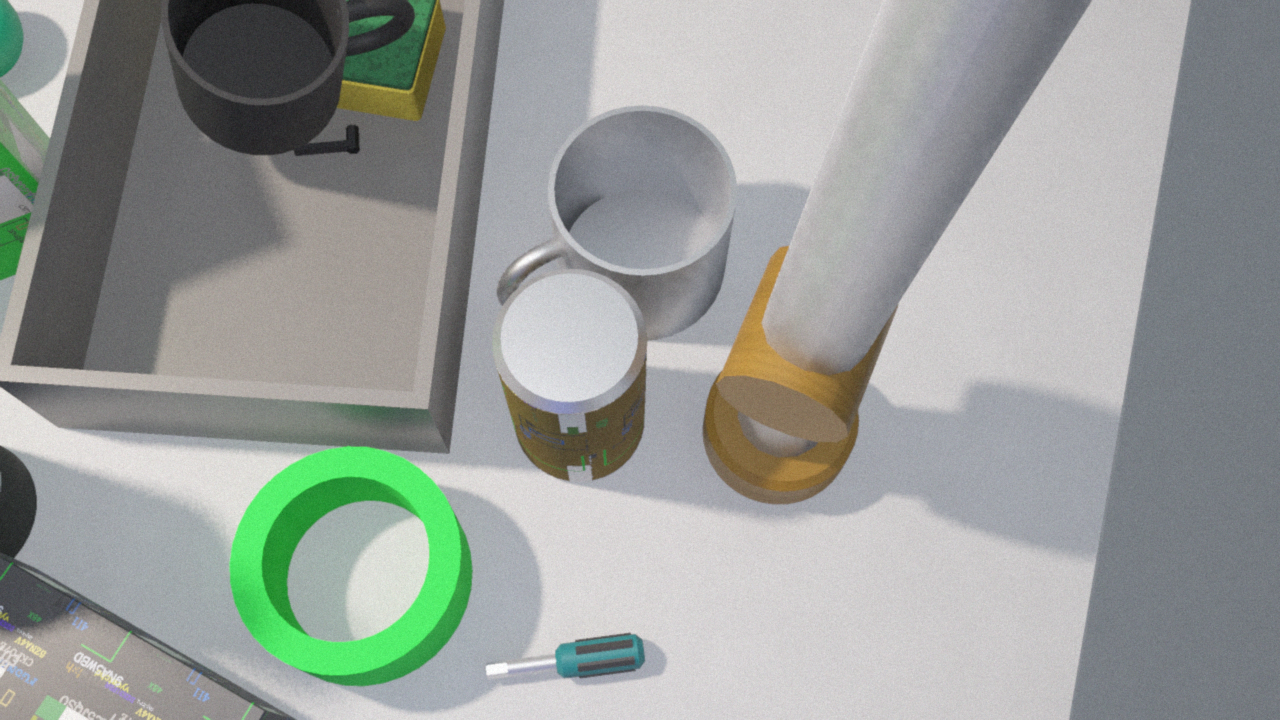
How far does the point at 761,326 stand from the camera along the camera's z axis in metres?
0.525

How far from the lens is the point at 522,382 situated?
547 mm

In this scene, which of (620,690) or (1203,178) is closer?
(620,690)

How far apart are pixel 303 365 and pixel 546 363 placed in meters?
0.183

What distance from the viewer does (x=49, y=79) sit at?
28.93 inches

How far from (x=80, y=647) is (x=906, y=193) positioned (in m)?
0.415

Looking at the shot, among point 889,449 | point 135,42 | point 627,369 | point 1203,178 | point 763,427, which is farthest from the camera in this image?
point 1203,178

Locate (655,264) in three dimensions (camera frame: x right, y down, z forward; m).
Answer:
(0.008, -0.051, 0.695)

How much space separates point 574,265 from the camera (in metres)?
0.627

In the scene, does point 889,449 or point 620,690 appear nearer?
point 620,690

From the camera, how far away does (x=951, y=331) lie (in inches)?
27.05

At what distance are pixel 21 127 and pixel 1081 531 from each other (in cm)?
56.1

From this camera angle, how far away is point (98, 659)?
1.861 ft

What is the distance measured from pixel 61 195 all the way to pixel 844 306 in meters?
0.405

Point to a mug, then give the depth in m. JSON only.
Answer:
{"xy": [269, 64], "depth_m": 0.677}

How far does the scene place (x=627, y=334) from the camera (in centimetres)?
55.5

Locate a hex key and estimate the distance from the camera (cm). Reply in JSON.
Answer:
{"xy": [333, 146], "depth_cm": 71.1}

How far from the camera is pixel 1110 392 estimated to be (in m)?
0.676

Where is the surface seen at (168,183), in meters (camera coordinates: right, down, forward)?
(-0.255, -0.096, 0.710)
